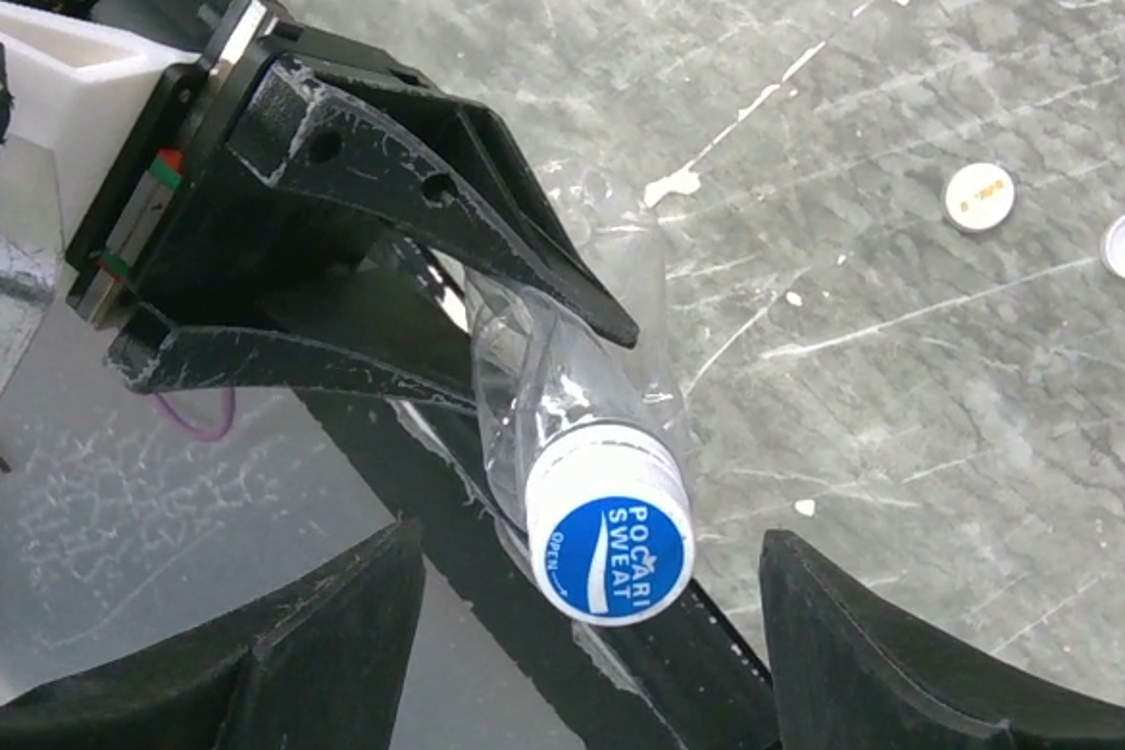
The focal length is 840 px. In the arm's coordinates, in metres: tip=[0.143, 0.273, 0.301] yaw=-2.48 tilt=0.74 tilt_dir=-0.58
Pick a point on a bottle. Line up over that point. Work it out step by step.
Bottle: at (583, 424)
Going straight down, the gripper lands at: (586, 543)
Offset right in the image ≈ -0.005 m
Offset up in the image ≈ 0.019 m
Image right, in the arm's axes = (cos(yaw), sin(yaw)) = (cos(-2.48), sin(-2.48)) = (-0.789, -0.614)
Image up, in the arm's axes = (-sin(yaw), cos(yaw)) = (0.614, -0.789)
Move = offset right · image right + offset up · image up = -0.005 · (-0.789, -0.614) + 0.019 · (0.614, -0.789) = (0.016, -0.012) m
Target = tip + move = (0.143, 0.273) + (0.016, -0.012) = (0.159, 0.261) m
Distance to move = √(0.016² + (-0.012)²) = 0.02000 m
Lined up before the move (within 0.02 m)? 0.02000 ≥ 0.02, so no
